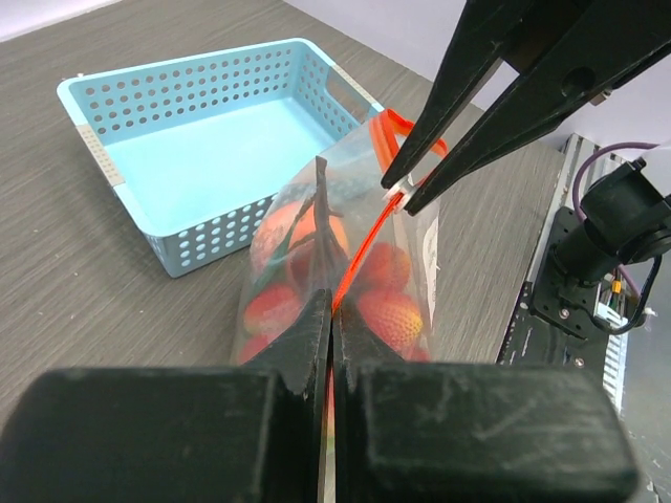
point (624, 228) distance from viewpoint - 402 mm.
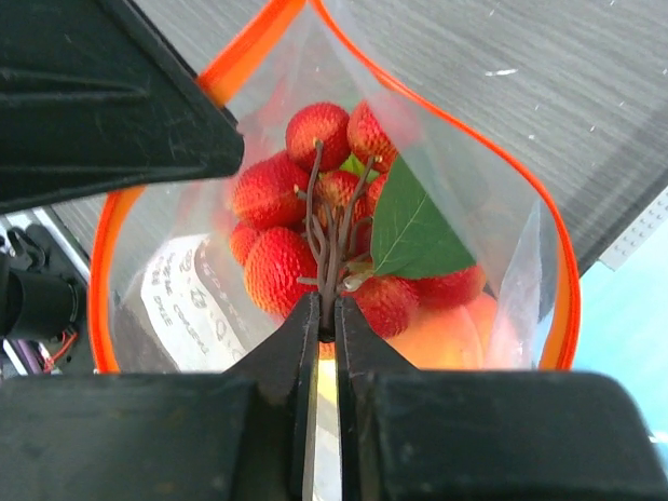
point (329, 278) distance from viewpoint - 147 mm.
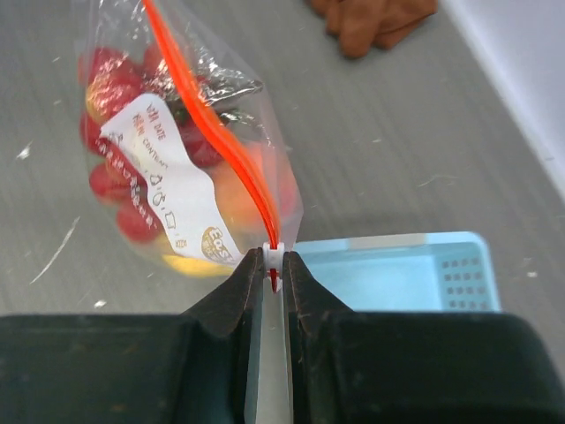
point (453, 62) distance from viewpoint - 492 mm.
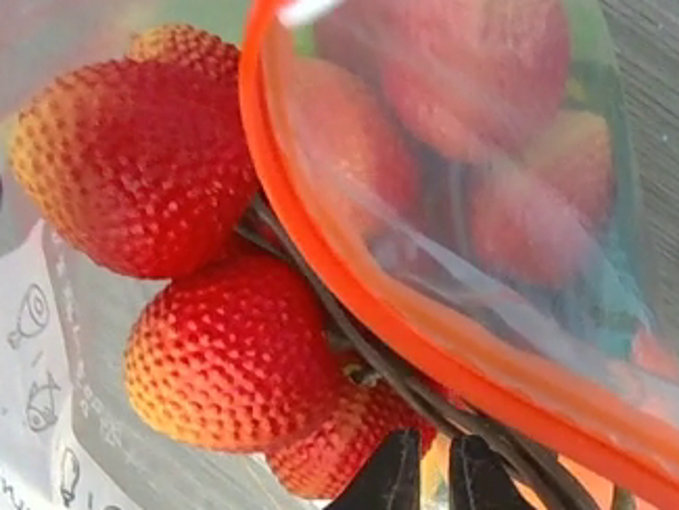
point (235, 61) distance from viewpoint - 152 mm.
